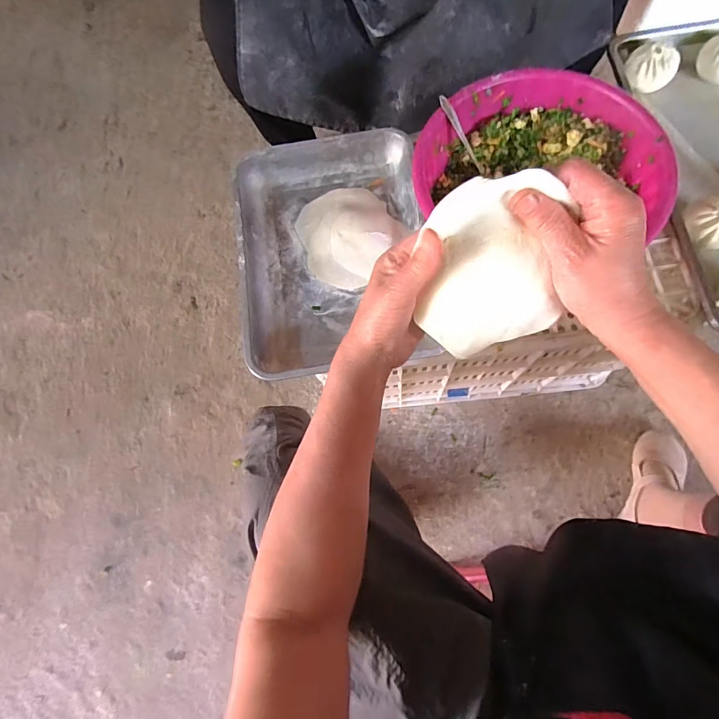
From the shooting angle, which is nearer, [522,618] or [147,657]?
[522,618]

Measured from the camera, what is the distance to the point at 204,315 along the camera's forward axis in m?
0.999

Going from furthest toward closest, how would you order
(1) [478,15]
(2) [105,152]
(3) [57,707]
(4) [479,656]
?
1. (2) [105,152]
2. (3) [57,707]
3. (1) [478,15]
4. (4) [479,656]

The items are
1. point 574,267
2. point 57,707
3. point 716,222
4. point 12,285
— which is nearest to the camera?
point 574,267

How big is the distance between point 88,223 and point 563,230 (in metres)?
1.235

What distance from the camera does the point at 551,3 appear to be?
65.8 cm

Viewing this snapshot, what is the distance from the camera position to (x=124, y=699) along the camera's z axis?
0.774 meters

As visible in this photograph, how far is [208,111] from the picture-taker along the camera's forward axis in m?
1.204

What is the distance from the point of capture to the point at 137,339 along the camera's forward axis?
38.90 inches

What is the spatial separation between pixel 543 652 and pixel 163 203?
4.004 feet

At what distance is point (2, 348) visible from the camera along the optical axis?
3.276 feet

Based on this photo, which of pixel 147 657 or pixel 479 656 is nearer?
pixel 479 656

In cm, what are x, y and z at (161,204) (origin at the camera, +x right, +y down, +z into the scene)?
(-53.2, -41.5, 110.4)

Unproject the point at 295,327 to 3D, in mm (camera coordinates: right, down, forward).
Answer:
(-97, -49, 621)

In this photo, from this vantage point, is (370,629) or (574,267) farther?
(370,629)

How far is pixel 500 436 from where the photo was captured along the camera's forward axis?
85.3 centimetres

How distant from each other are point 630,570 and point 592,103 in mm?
621

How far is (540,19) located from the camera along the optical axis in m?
0.674

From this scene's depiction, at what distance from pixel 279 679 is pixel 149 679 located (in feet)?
2.497

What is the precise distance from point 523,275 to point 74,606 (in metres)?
1.016

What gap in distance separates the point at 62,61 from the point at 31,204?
0.552 metres

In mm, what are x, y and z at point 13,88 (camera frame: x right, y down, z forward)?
(-1076, -841, 1277)

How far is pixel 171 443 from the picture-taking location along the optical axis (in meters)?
0.909
